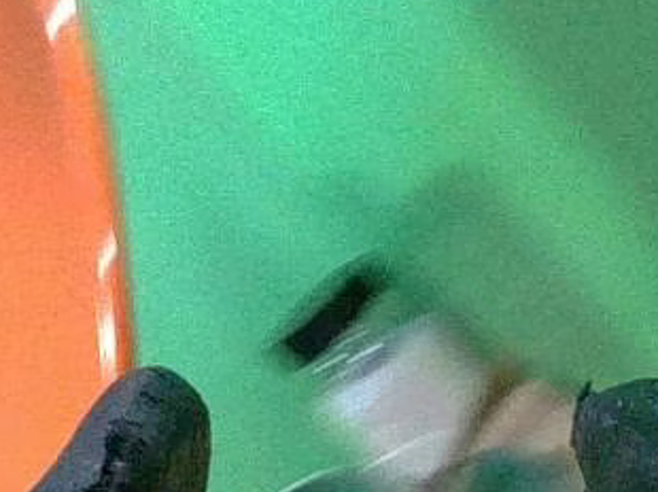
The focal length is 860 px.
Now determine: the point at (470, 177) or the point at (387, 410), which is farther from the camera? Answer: the point at (387, 410)
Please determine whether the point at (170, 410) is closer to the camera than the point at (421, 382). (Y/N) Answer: Y
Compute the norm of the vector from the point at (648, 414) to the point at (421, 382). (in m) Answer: 0.531 m
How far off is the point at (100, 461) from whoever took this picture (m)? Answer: 0.073 m
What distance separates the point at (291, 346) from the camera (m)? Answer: 0.615 m
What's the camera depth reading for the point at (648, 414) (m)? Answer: 0.084 m
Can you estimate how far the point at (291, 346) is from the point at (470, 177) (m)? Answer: 0.252 m
